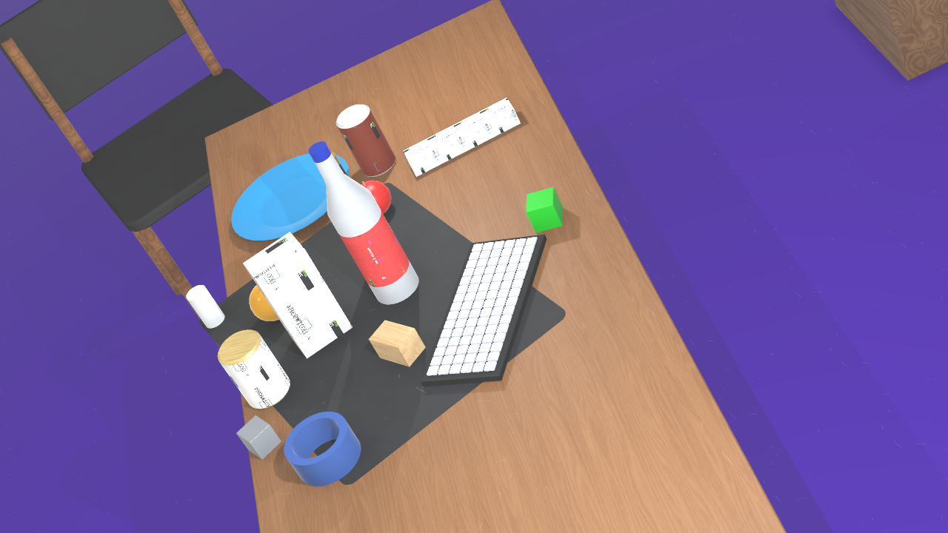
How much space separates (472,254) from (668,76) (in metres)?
1.535

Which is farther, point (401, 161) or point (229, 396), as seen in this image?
point (229, 396)

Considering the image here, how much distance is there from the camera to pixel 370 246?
234.5 cm

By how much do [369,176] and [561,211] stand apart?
1.472 ft

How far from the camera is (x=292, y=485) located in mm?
2196

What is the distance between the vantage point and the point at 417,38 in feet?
9.946

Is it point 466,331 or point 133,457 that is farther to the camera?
point 133,457

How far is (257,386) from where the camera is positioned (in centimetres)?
231.4

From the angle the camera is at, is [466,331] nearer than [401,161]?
Yes

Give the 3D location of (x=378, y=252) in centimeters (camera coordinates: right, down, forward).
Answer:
(-14.9, -2.3, 235.5)

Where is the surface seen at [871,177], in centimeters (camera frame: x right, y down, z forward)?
(85.2, -19.1, 322.2)

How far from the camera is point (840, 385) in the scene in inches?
111.39

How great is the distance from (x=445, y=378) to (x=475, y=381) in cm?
4.6

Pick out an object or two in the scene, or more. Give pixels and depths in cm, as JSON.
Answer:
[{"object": "plate", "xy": [282, 200], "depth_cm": 277.1}, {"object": "block", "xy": [258, 437], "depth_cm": 224.8}]

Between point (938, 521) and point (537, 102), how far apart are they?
99.8cm

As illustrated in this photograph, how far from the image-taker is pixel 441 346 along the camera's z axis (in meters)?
2.273

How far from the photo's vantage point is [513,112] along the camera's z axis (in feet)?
8.680

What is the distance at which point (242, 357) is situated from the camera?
228.2cm
